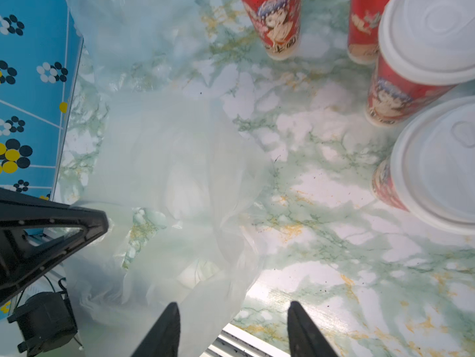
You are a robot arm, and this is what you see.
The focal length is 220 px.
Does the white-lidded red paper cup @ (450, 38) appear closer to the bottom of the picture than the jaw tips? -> No
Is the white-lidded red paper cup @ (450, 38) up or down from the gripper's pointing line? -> Up
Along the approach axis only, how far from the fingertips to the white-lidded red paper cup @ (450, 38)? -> 12.0 cm
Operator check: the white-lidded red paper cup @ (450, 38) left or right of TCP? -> Right
